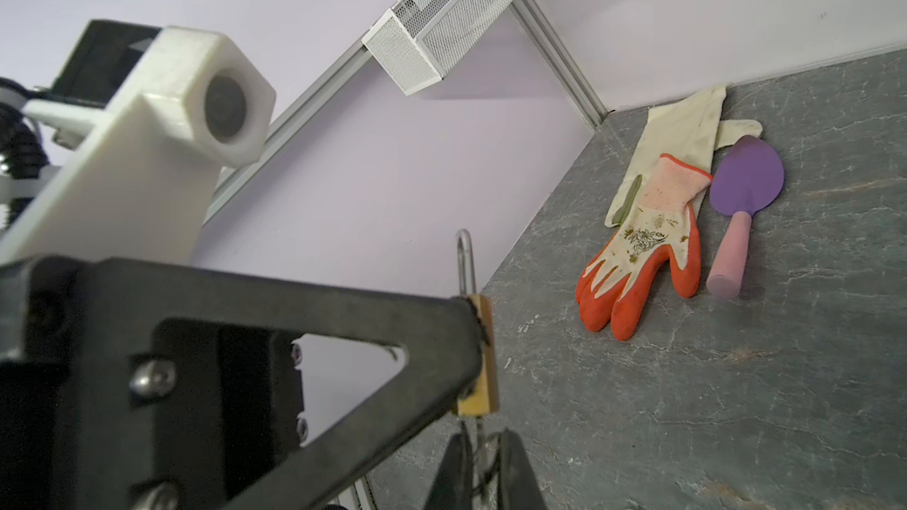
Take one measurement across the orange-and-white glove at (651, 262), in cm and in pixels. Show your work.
Actual size ≈ 20.0 cm
Edges: (611, 323), (710, 175)
Apparent size = √((710 - 611)² + (323 - 175)²) = 178 px
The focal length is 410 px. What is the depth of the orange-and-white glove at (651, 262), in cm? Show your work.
Distance = focal length · actual size / apparent size = 410 · 20.0 / 178 = 46.1 cm
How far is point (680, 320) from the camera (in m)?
0.402
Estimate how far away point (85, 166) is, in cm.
10.3
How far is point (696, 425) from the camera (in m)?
0.330
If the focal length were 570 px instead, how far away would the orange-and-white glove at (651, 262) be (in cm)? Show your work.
Distance = focal length · actual size / apparent size = 570 · 20.0 / 178 = 64.0 cm
